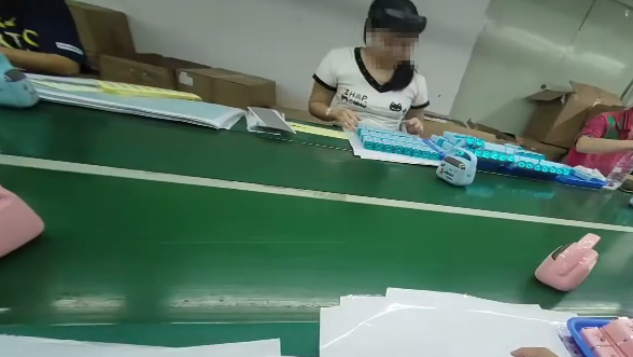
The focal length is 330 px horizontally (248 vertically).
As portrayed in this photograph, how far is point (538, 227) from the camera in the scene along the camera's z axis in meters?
1.262

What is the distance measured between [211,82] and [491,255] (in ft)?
6.950

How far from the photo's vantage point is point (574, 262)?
0.410m

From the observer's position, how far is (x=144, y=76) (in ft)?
8.553

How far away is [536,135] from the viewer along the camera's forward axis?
297.9cm

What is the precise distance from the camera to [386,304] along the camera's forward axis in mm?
389

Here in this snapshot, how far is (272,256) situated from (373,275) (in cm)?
47.5

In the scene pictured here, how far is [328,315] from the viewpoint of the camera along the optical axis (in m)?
0.372

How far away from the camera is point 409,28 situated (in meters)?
1.297

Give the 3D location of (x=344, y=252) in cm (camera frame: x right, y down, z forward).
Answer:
(10.3, 43.2, 157.0)

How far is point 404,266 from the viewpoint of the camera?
1.541 m

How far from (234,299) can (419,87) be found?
1409mm

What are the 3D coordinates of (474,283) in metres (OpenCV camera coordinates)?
(0.743, 0.645, 1.451)

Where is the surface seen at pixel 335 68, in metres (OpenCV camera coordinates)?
(0.098, -0.519, 1.538)

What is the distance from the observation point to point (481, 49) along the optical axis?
2.974m

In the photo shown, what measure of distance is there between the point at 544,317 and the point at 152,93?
51.22 inches

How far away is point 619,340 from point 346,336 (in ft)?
1.128

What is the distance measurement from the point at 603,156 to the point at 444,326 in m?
1.745
